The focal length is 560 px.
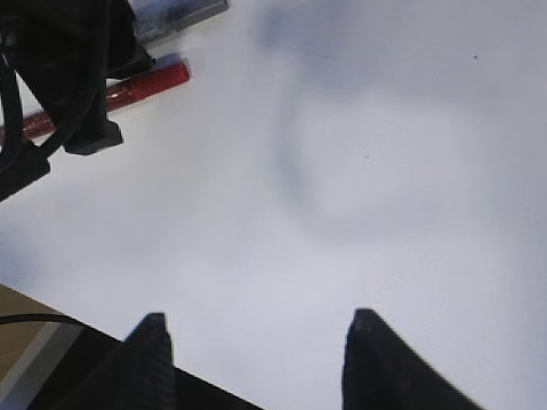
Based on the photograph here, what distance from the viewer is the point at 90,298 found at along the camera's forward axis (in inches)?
14.25

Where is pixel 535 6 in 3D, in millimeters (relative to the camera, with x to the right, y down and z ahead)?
(133, -101, 292)

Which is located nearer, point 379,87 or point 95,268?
point 379,87

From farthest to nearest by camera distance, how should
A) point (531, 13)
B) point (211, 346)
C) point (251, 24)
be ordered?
1. point (211, 346)
2. point (251, 24)
3. point (531, 13)

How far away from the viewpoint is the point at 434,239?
0.32m

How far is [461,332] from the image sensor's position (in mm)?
320

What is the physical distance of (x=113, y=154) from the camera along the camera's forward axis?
346 millimetres

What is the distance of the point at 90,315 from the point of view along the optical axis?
1.192 ft

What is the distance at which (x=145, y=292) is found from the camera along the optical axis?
35.4cm

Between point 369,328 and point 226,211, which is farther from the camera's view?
point 226,211

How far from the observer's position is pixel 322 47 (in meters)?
0.31

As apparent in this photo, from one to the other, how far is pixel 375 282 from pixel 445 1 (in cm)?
15.7

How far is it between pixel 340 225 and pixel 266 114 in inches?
3.05

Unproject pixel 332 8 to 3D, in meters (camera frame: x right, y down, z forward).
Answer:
(0.032, -0.108, 0.311)

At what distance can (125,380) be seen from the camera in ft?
0.29

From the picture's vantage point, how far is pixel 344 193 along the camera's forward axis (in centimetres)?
32.3

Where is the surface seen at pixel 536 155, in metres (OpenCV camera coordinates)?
(0.138, -0.026, 0.301)

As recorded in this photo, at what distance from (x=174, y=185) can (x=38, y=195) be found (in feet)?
0.30

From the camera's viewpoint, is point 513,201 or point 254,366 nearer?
point 513,201

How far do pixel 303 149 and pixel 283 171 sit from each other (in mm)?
17

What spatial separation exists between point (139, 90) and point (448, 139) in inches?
6.96

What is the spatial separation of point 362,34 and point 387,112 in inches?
1.75

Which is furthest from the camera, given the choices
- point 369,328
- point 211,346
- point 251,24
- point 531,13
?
point 211,346
